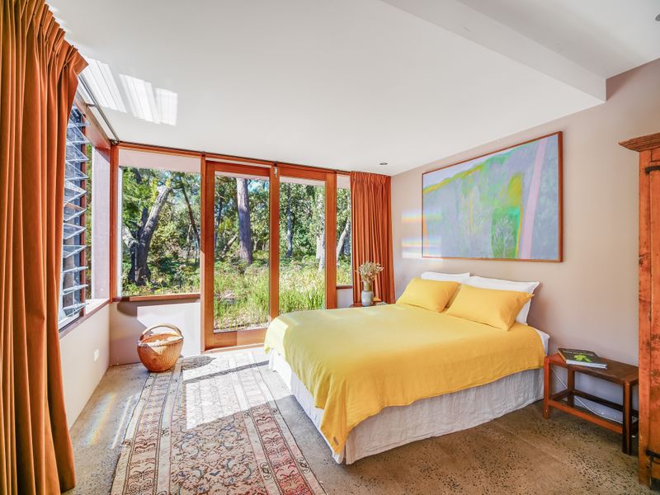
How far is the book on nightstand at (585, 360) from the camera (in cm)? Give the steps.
Edge pixels: (560, 355), (604, 361)
True size ~ 33.3 cm
Size in pixels = sqrt((604 - 560)**2 + (361 - 355)**2) = 44 px
Focal length ~ 310 px
Depth = focal length * true size / size in pixels = 310 * 33.3 / 44 = 234.6 cm
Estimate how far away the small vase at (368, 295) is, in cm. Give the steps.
Edge pixels: (367, 281), (367, 306)
True size ~ 35.6 cm
Size in pixels = 306 - 281 = 25 px
Depth = focal length * true size / size in pixels = 310 * 35.6 / 25 = 441.4 cm
